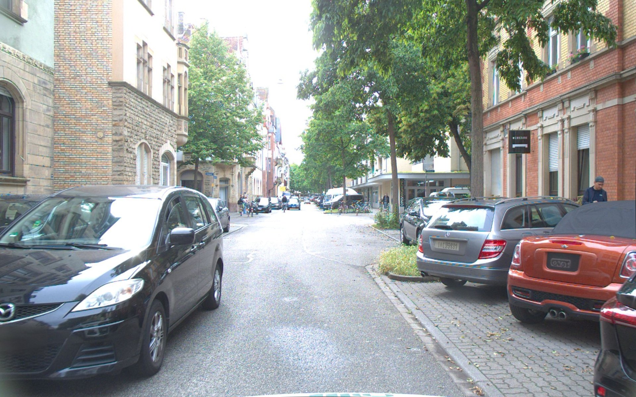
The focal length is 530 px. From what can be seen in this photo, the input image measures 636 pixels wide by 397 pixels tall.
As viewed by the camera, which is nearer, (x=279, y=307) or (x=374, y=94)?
(x=279, y=307)

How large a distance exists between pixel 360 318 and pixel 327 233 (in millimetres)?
14808

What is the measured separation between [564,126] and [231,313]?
13.5 m

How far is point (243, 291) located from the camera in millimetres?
8622

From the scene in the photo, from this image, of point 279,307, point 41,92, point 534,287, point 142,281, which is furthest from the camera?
point 41,92

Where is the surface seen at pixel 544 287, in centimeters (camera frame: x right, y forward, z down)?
(238, 576, 95)

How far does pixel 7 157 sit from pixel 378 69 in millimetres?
9184

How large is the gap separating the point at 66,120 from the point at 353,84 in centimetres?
1201

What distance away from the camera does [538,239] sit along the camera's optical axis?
6340mm

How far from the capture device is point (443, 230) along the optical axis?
26.7 ft

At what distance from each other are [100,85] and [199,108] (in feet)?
61.2

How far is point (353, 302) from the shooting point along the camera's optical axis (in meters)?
7.73

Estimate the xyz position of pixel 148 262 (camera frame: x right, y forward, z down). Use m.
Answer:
(-1.46, 4.46, 0.53)

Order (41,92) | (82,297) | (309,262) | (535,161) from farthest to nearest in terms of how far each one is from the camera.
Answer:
(535,161), (41,92), (309,262), (82,297)

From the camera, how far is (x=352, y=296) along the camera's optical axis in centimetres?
826

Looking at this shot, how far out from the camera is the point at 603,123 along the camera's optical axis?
14.6 meters

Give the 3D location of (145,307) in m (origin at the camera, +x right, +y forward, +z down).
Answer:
(-1.43, 4.31, 0.86)

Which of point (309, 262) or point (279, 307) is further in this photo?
point (309, 262)

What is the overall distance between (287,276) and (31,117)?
25.9 feet

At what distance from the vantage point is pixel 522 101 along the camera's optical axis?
2038 cm

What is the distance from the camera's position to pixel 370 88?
25.3m

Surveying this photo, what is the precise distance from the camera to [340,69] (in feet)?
38.7
